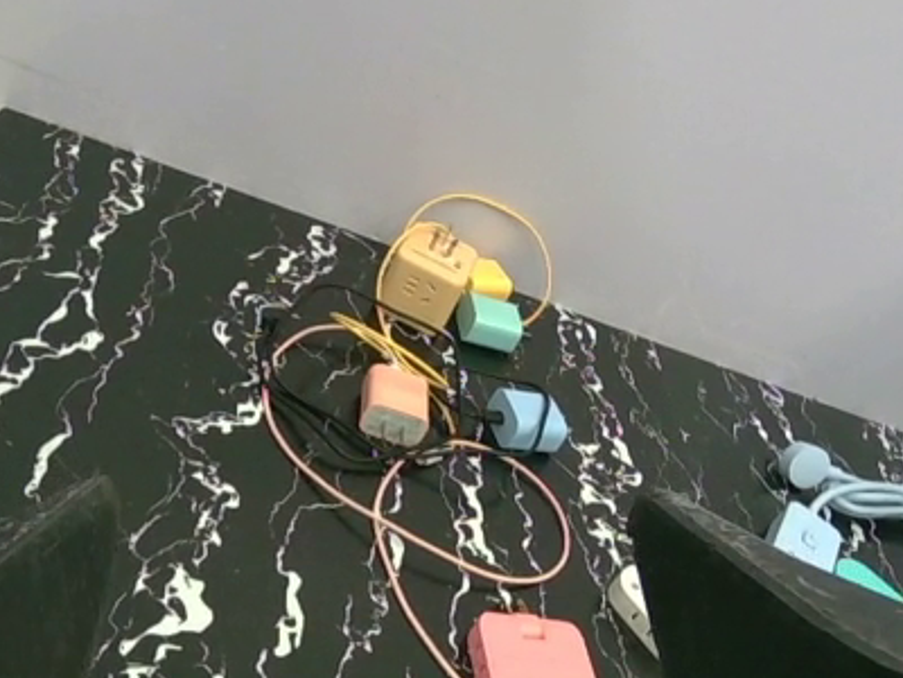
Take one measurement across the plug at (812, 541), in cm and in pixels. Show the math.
Real size ~ 4.8 cm
Edge pixels: (777, 518), (836, 557)
Size in pixels = sqrt((836 - 777)**2 + (557 - 518)**2) = 71 px
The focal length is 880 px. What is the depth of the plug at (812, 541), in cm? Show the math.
Distance = focal length * real size / size in pixels = 880 * 4.8 / 71 = 59.5 cm
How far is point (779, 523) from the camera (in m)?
0.64
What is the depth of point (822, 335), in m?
0.82
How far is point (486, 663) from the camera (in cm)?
45.3
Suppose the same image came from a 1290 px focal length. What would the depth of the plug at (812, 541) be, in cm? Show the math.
Distance = focal length * real size / size in pixels = 1290 * 4.8 / 71 = 87.2 cm
